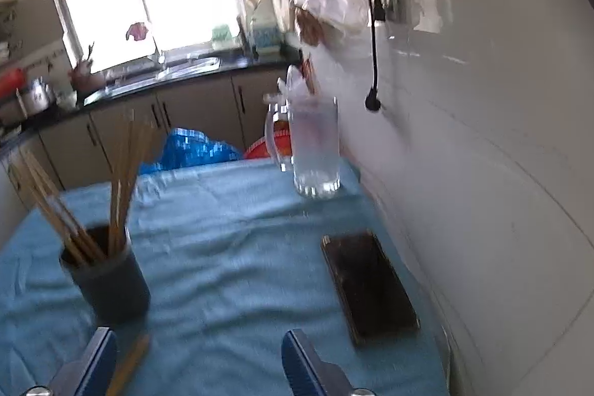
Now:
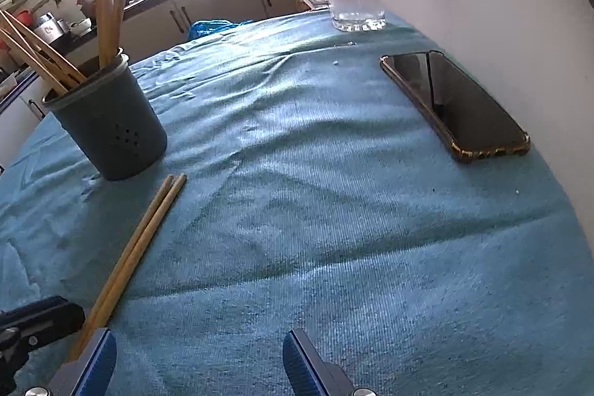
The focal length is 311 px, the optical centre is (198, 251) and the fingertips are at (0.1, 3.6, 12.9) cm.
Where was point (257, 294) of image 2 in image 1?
out of view
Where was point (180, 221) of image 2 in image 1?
[161, 374]
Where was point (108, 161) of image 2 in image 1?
[104, 310]
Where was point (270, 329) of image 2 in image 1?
out of view
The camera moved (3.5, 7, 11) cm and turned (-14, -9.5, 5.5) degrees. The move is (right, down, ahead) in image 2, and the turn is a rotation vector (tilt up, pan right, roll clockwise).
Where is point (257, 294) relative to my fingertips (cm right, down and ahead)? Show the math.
Same point in image 1: out of view, so can't triangulate
Depth ≈ 15.7 cm
Right of the camera = (x - centre x) × depth / focal length = (257 - 198) × 15.7 / 311 = 3.0 cm
Down from the camera = (y - centre y) × depth / focal length = (294 - 251) × 15.7 / 311 = 2.2 cm
From the fingertips = (right, down, depth) - fingertips = (3.0, 2.2, 15.7) - (0.1, 3.6, 12.9) = (2.9, -1.4, 2.8) cm
Would the fingertips close on that exact spot? no
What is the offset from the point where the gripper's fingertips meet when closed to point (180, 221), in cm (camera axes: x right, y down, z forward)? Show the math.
Same point in image 1: (161, 374)
Lens distortion: too large to triangulate
Depth ≈ 21.0 cm
Right of the camera = (x - centre x) × depth / focal length = (180 - 198) × 21.0 / 311 = -1.2 cm
Down from the camera = (y - centre y) × depth / focal length = (221 - 251) × 21.0 / 311 = -2.0 cm
From the fingertips = (right, down, depth) - fingertips = (-1.2, -2.0, 21.0) - (0.1, 3.6, 12.9) = (-1.3, -5.6, 8.1) cm
Would the fingertips close on that exact spot? no
